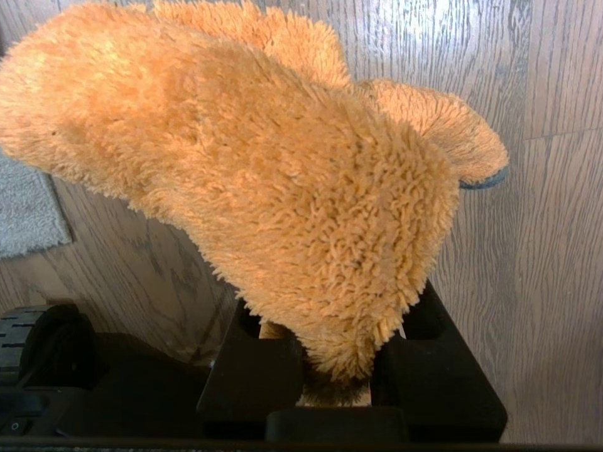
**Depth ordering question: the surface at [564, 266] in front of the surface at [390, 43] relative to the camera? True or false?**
false

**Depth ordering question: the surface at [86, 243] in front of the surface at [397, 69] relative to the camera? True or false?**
false

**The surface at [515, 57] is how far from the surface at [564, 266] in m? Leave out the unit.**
0.273

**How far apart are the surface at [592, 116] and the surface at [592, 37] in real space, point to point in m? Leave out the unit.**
0.081

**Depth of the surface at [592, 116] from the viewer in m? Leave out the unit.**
0.444

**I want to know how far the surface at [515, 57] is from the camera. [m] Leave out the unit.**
0.416

